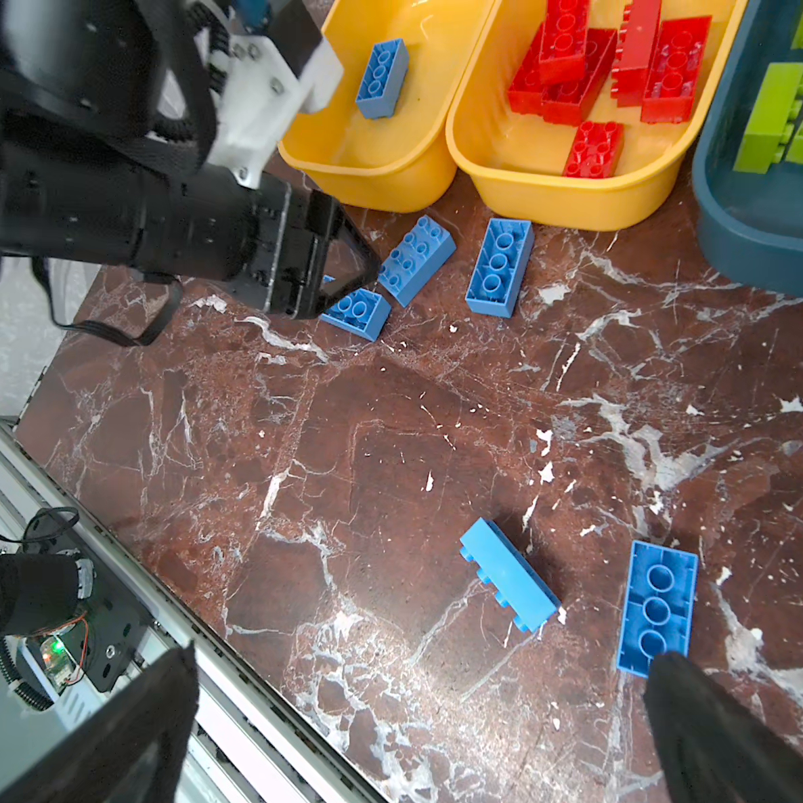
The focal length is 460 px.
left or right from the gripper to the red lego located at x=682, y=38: Right.
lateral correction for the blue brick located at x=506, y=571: 56 millimeters to the right.
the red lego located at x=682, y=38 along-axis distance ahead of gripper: 330 millimeters.
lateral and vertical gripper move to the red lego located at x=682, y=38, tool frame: 191 millimeters to the right / 161 millimeters up.
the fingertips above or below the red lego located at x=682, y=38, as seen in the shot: Below.
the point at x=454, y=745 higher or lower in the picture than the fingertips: Lower.
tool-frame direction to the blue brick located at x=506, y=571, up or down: Down.
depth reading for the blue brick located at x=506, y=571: 270 millimeters.
